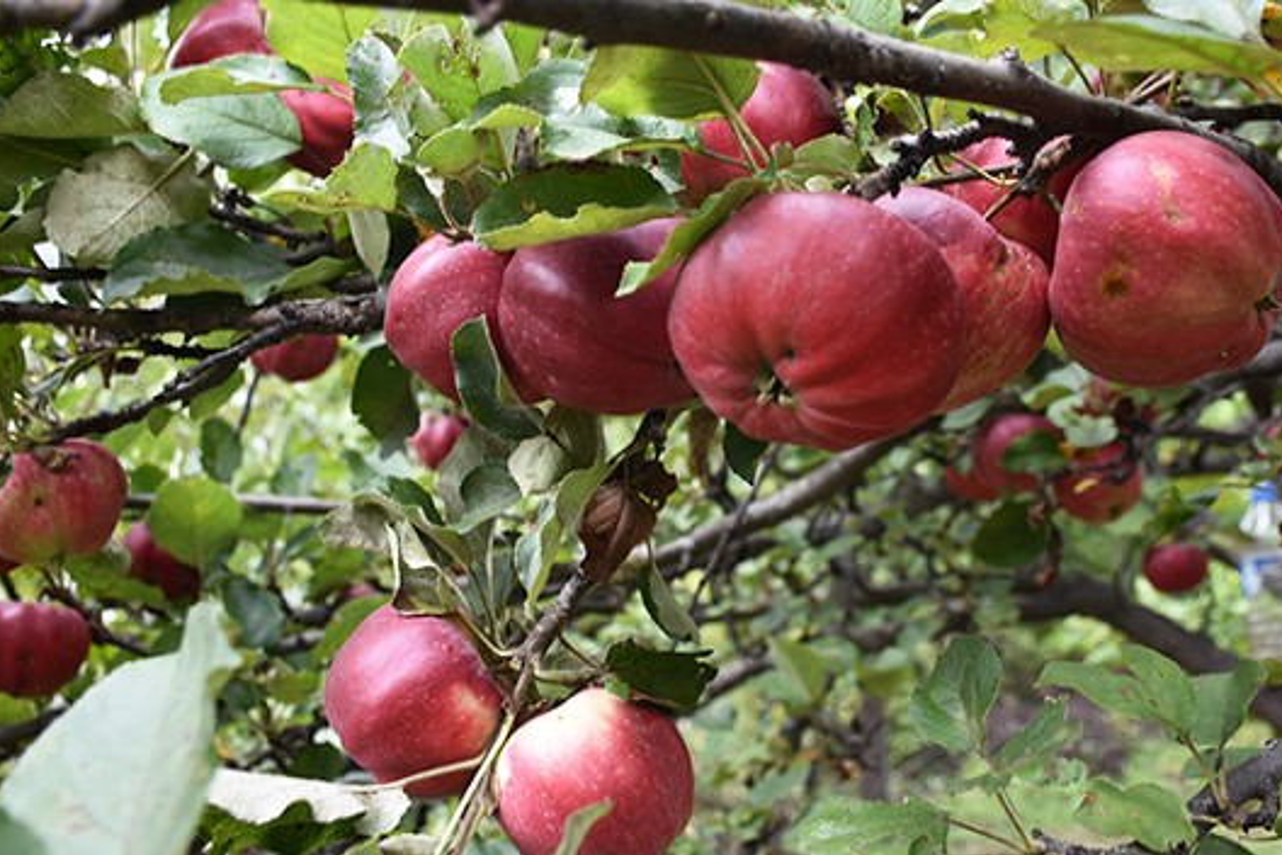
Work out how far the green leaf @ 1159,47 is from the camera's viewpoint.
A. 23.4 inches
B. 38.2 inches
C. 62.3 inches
A. 23.4 inches
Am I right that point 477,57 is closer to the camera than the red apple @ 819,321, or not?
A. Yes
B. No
B. No
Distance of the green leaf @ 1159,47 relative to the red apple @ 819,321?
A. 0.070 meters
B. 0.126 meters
B. 0.126 meters
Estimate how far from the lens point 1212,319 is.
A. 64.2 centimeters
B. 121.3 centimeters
A. 64.2 centimeters
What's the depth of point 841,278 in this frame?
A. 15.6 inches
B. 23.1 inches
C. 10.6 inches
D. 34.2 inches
B. 23.1 inches
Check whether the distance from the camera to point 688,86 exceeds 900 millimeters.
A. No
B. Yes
A. No
